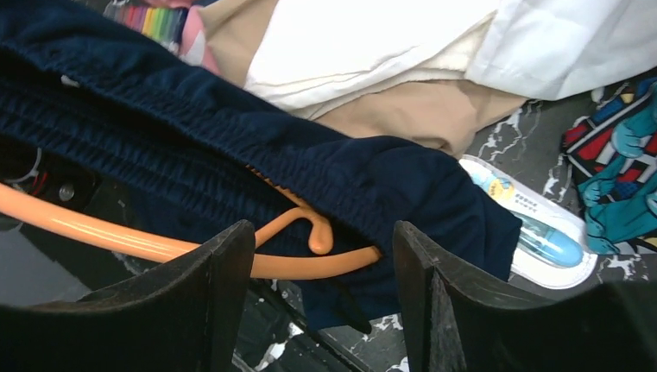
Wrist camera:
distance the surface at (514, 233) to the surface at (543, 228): 43 mm
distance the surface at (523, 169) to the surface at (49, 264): 527 mm
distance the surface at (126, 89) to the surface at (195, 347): 141 mm
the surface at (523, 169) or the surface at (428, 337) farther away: the surface at (523, 169)
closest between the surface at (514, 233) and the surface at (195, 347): the surface at (195, 347)
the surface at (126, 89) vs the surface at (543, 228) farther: the surface at (543, 228)
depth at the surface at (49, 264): 442 mm
